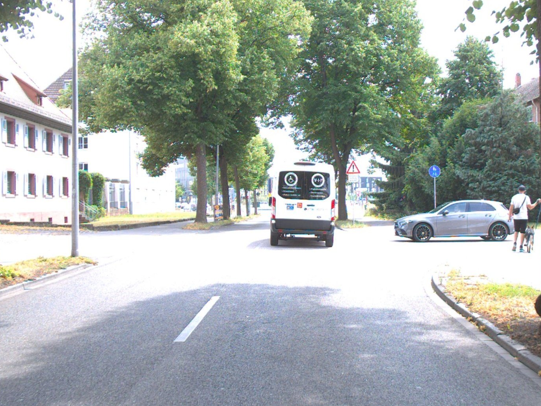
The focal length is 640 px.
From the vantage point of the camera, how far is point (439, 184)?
35329 millimetres

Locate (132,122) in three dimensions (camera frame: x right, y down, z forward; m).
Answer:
(-6.38, -3.57, 29.98)

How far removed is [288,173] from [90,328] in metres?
11.6

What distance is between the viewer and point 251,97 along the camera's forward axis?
37926 mm

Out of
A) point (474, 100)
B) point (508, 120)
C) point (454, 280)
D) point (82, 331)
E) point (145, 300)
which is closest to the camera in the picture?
point (82, 331)

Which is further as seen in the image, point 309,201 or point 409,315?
point 309,201

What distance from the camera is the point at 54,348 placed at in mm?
6740

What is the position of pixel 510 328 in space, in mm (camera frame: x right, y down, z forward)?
(2686, 1345, 6976)

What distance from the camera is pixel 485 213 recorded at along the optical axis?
73.4 ft

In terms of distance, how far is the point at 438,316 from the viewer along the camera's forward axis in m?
8.19

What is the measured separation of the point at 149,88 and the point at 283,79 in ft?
32.3

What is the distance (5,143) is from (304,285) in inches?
1326

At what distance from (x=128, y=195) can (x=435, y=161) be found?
39.8 meters

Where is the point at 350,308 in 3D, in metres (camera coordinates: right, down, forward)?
(1.12, 1.40, 8.87)

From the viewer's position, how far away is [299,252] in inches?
696

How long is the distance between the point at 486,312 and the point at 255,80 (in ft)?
88.7

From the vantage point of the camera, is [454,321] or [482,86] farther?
[482,86]

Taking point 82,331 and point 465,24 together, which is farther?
point 82,331

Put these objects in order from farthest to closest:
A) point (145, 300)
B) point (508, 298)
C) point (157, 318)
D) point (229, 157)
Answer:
point (229, 157) → point (145, 300) → point (508, 298) → point (157, 318)

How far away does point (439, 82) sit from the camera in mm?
42923

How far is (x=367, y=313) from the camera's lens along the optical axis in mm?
8458

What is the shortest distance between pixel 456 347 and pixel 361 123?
33.1m

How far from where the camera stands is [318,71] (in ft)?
156
